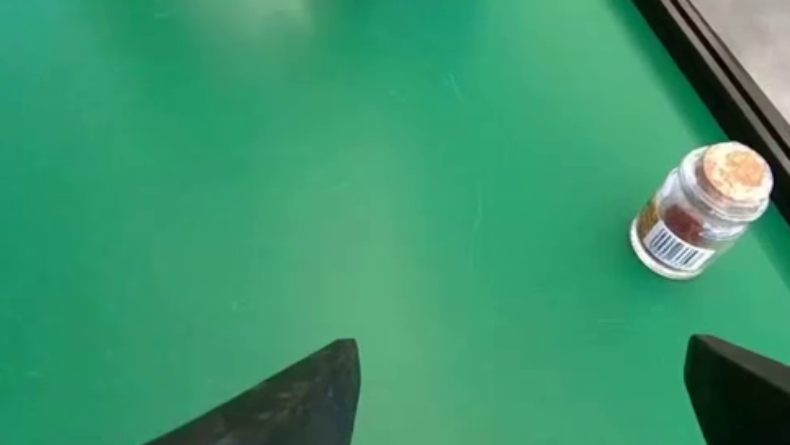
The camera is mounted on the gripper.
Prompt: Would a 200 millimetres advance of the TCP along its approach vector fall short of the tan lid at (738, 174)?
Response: Nope.

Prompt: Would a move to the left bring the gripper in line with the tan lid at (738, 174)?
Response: Nope.

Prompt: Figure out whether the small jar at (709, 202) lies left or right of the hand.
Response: Right.

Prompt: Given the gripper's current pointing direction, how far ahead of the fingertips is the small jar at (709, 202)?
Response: About 11.4 centimetres.

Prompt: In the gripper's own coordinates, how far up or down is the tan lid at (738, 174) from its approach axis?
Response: 2.0 centimetres up.

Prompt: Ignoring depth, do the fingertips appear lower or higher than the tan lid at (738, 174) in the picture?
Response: Lower.

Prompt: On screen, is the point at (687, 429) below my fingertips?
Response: Yep.

